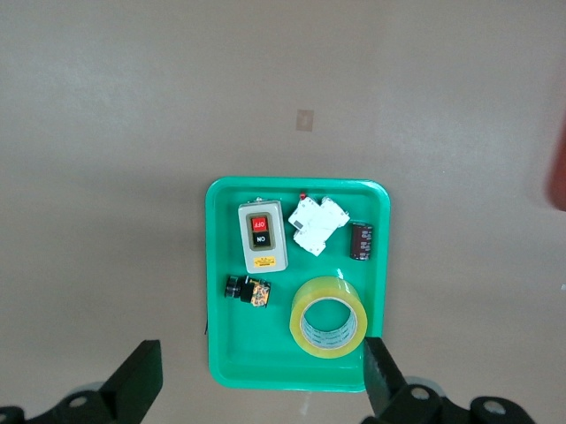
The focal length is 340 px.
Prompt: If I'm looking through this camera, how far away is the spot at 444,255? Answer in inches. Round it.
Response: 20

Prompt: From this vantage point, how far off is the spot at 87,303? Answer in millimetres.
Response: 558

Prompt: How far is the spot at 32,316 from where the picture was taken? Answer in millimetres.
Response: 567

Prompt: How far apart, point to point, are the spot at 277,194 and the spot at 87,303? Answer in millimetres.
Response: 361

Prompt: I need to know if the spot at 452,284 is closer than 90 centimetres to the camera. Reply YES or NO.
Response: YES

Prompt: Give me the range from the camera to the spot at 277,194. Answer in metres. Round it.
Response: 0.51

